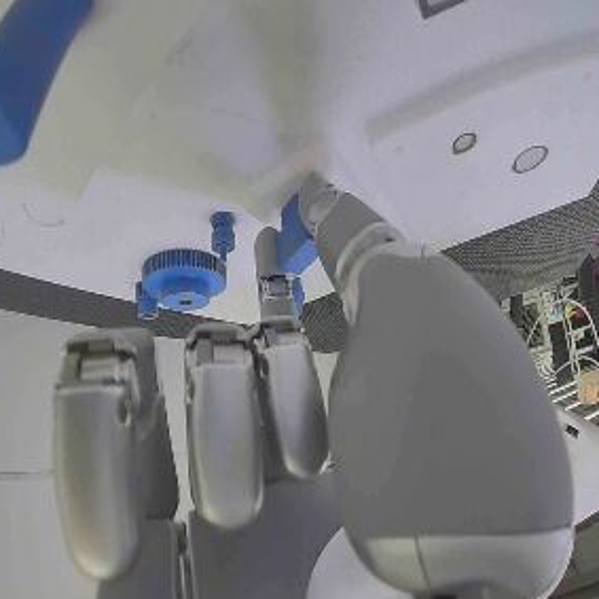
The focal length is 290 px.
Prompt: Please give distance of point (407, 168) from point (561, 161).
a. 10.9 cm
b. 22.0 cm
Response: a

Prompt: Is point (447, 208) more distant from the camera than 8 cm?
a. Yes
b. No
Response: a

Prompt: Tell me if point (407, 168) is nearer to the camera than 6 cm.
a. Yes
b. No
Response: b

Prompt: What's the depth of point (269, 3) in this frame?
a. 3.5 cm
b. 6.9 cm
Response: b

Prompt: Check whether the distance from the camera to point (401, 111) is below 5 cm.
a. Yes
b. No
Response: b

